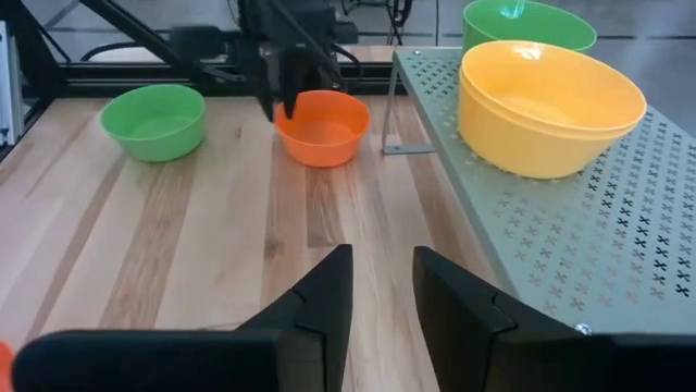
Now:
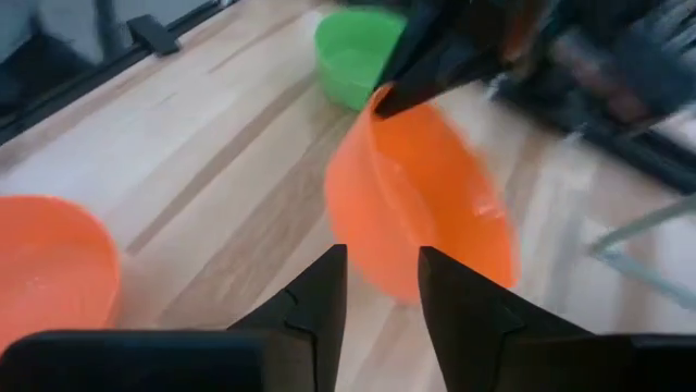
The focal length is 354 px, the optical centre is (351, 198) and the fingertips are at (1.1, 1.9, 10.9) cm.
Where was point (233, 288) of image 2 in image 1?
[132, 322]
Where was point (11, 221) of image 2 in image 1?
out of view
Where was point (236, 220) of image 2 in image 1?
[111, 279]
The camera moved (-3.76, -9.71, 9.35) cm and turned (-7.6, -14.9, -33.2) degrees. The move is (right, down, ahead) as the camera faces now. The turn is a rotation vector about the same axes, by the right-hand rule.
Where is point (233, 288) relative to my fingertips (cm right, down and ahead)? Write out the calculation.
In image 1: (132, 322)
Lens distortion: small
Without the rotation = (132, 322) rotated by (7.6, 14.9, 33.2) degrees = (228, 166)
Shift in y = 166 − 288 = -122 px
Pixels from centre = 166 − 198 = -32 px
Depth = (focal length × move down − pixels from centre × move ahead) ÷ shift = (354 × (-9.71) − (-32) × 9.35) ÷ (-122) = (-3437.34 − (-299.2)) ÷ (-122) = -3138.14 ÷ (-122) = 25.7 cm
Right of the camera = (x − centre x) × depth ÷ focal length = (233 − 351) × 25.7 ÷ 354 = -8.6 cm
Down from the camera = (y − centre y) × depth ÷ focal length = (288 − 198) × 25.7 ÷ 354 = 6.5 cm
From the fingertips = (right, down, depth) − fingertips = (-8.6, 6.5, 25.7) − (1.1, 1.9, 10.9) = (-9.7, 4.6, 14.8) cm
Would the fingertips close on that exact spot? no
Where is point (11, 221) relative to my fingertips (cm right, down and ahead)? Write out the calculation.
In image 1: out of view, so can't triangulate
Depth by eye ≈ 23.4 cm
Right of the camera ≈ -22.8 cm
Down from the camera ≈ 1.5 cm
From the fingertips = (right, down, depth) − fingertips = (-22.8, 1.5, 23.4) − (1.1, 1.9, 10.9) = (-23.9, -0.4, 12.5) cm
Would the fingertips close on that exact spot? no
